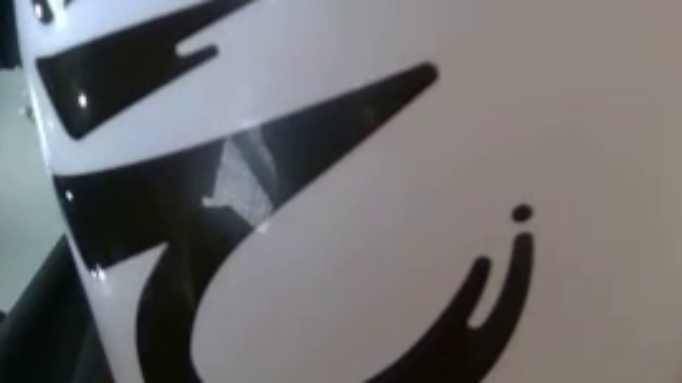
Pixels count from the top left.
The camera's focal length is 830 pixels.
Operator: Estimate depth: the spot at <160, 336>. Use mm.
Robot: Estimated at 72 millimetres.
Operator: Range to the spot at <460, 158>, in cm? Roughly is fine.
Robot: 6 centimetres.
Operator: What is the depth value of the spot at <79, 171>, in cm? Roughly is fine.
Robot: 7 centimetres or so.
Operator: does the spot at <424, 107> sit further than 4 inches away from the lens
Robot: No
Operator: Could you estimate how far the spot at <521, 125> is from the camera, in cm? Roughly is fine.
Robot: 6 centimetres from the camera.
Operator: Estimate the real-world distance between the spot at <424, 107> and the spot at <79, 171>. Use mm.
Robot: My estimate is 30 millimetres.
